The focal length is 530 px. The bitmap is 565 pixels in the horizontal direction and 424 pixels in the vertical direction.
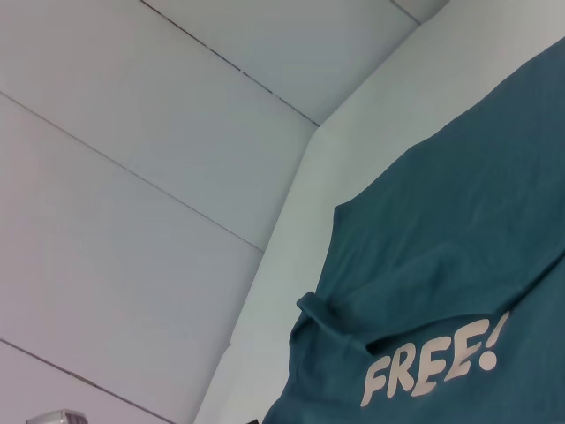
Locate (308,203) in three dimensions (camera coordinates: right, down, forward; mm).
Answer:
(40, -21, 1037)

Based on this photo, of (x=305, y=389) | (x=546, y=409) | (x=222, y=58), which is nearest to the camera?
(x=546, y=409)

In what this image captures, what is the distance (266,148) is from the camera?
1.246 metres

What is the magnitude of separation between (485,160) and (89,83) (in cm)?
83.9

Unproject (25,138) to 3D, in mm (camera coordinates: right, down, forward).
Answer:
(-485, -141, 996)

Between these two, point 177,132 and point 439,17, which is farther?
point 177,132

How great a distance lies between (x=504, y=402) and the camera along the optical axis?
0.362 metres

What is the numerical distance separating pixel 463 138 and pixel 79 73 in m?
0.804

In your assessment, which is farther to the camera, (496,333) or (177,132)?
(177,132)

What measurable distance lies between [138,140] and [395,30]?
563 mm

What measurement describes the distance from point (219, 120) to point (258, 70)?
0.159 metres

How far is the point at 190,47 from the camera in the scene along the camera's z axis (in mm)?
1236

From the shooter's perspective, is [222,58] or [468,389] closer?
[468,389]

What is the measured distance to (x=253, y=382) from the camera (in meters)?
0.782

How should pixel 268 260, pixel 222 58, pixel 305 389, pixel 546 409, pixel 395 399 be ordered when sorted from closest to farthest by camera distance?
1. pixel 546 409
2. pixel 395 399
3. pixel 305 389
4. pixel 268 260
5. pixel 222 58

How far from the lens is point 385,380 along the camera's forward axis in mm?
495

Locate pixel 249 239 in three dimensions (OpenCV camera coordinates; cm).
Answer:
(-8.3, 5.4, 113.4)

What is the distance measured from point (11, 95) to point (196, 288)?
0.501 m

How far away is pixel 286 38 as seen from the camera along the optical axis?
3.806ft

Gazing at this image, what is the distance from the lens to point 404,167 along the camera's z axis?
2.378 feet

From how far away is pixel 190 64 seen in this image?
4.013ft

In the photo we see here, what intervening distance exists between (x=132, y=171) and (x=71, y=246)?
195 millimetres

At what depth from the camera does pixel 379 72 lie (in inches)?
44.10
